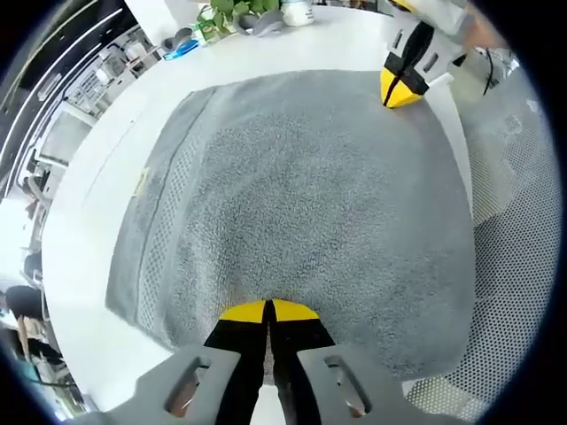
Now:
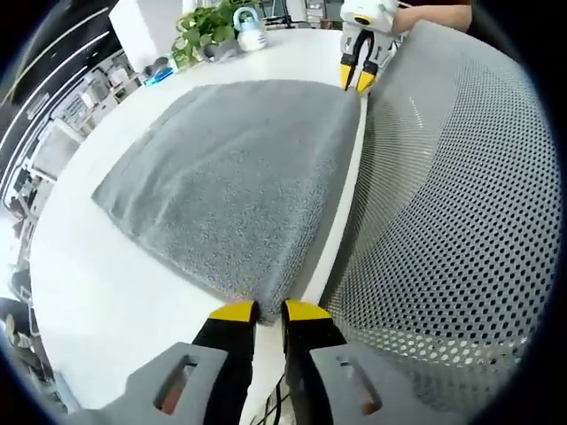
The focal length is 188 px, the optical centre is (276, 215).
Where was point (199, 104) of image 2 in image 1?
[251, 96]
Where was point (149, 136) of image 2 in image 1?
[174, 139]
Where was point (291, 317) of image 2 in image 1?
on the gripper
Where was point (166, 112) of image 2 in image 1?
[198, 100]
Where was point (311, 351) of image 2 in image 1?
on the gripper
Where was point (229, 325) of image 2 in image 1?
on the gripper
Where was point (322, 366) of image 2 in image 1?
on the gripper
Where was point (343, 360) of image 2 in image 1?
on the gripper
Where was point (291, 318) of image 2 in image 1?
on the gripper
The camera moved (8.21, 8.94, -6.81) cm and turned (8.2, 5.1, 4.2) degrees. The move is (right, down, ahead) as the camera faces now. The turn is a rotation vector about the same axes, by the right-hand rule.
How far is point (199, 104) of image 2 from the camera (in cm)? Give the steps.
In image 1: (251, 96)
Lens distortion: too large to triangulate
Depth: about 28.5 cm
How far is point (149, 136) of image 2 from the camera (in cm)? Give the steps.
In image 1: (174, 139)
Lens distortion: too large to triangulate
Depth: about 27.1 cm
